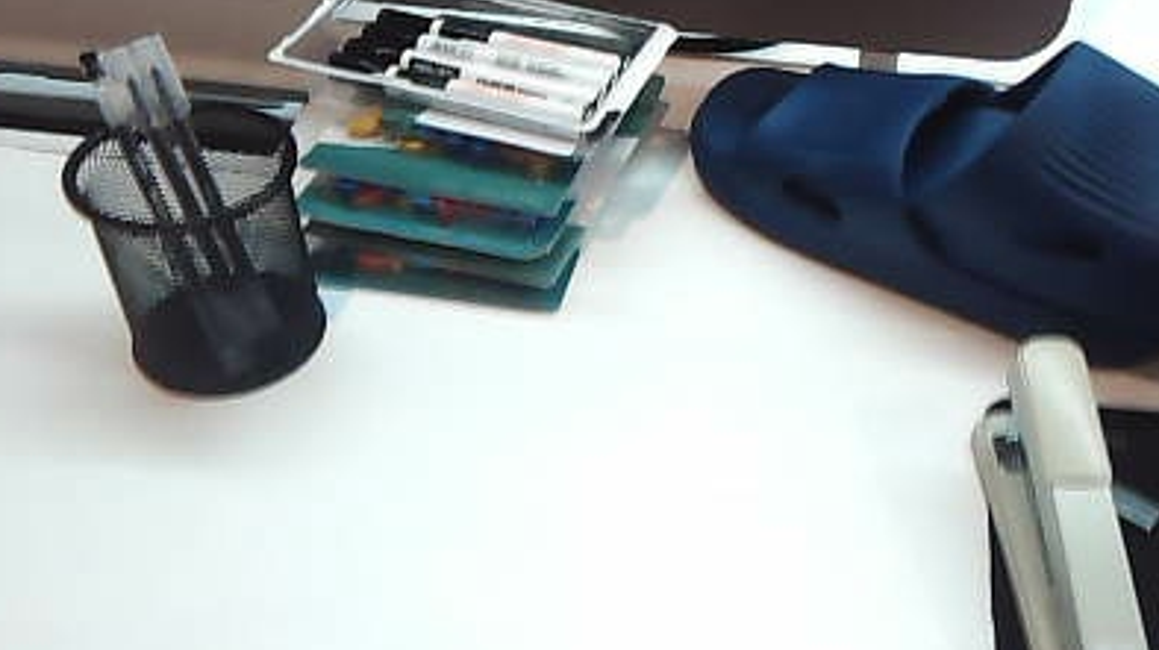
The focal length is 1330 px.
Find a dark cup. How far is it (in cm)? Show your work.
Pixel: (213, 277)
Edge pixels: (174, 146), (233, 392)
Span in the image = sqrt((233 - 174)^2 + (392 - 146)^2) = 253 px
Real span ≈ 10.8 cm
Depth = focal length * real span / span in the image = 1330 * 10.8 / 253 = 56.8 cm
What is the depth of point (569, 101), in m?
0.64
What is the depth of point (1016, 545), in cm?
52.3
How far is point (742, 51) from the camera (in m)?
0.81
